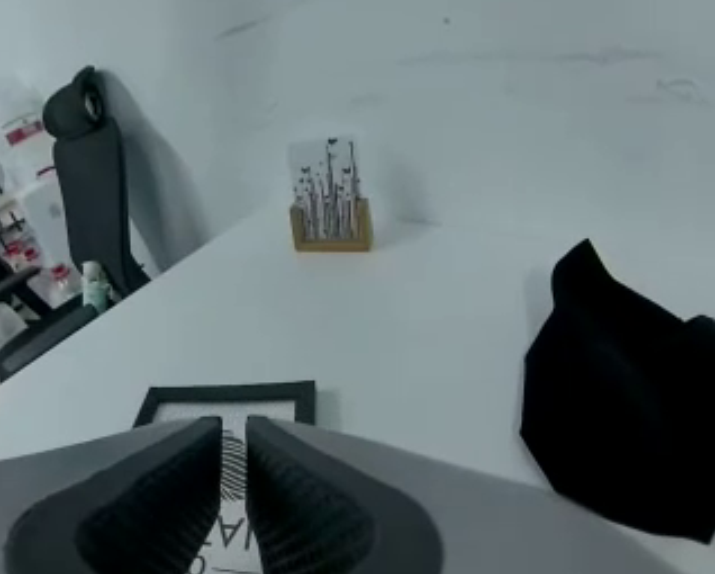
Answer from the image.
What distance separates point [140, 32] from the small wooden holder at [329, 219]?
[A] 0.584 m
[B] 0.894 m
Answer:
A
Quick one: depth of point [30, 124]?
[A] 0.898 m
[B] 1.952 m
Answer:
A
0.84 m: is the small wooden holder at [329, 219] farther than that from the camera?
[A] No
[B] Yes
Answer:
A
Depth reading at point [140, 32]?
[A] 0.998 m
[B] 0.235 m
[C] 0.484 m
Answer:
C
